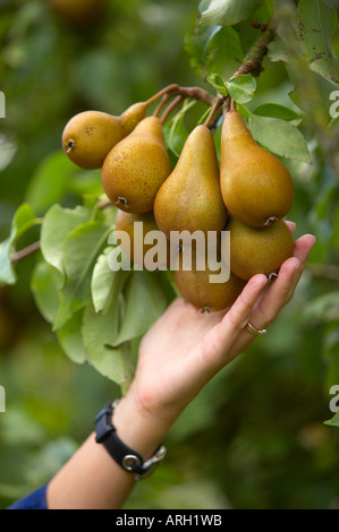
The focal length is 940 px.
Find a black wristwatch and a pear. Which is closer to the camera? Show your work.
Black wristwatch: at (123, 448), depth ≈ 83.4 cm
Pear: at (193, 189), depth ≈ 67.1 cm
Compare the depths: 67.1 < 83.4
Closer to the camera: pear
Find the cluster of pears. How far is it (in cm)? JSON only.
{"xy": [192, 194], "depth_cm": 66.9}
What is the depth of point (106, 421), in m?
0.858
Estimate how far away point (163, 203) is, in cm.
67.3
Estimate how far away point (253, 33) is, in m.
0.759
